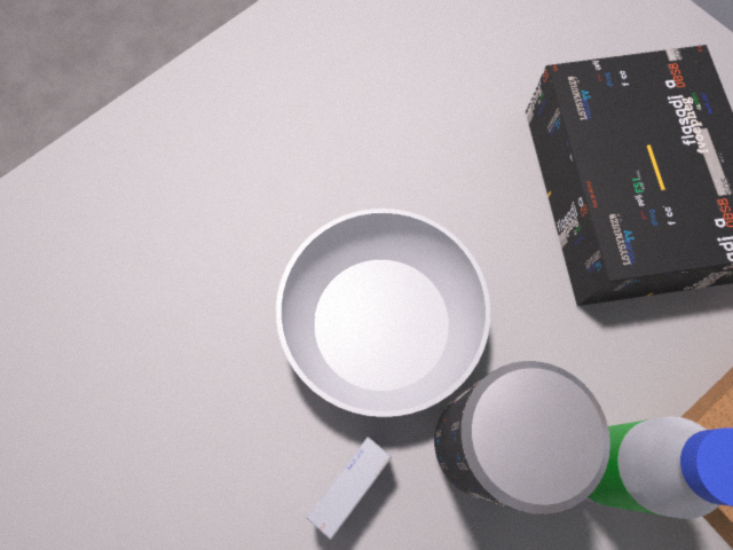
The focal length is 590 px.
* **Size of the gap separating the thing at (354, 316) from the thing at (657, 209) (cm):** 6.9 cm
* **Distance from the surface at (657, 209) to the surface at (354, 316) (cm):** 20.2 cm
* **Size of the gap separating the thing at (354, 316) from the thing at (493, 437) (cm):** 0.4 cm
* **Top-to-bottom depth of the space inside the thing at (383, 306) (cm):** 4.3 cm
